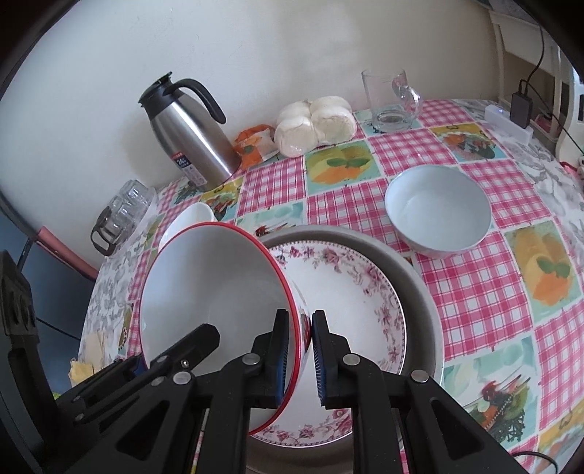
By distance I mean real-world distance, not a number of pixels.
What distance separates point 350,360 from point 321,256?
0.140 meters

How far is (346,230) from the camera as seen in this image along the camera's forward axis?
202mm

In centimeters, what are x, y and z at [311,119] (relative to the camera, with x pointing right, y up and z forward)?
(2.7, 24.4, 34.4)

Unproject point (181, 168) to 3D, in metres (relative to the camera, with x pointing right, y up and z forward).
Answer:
(-0.250, 0.193, 0.418)

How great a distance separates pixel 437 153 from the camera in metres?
0.278

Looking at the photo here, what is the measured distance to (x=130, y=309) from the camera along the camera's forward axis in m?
0.376

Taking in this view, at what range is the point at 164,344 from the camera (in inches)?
5.07

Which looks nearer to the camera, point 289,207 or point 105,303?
point 289,207

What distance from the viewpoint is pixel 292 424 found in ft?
0.481

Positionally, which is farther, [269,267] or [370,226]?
[370,226]

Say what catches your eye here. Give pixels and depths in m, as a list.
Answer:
- floral plate (360, 292): 0.192 m
- metal basin (416, 279): 0.156 m

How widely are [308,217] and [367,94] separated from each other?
26.9 cm

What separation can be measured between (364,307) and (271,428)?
13.3 cm

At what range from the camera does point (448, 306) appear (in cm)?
18.4

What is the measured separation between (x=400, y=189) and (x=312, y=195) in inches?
5.68

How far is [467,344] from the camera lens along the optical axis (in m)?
0.157

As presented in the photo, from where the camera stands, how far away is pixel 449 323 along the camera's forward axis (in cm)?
17.6

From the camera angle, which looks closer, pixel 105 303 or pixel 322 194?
pixel 322 194
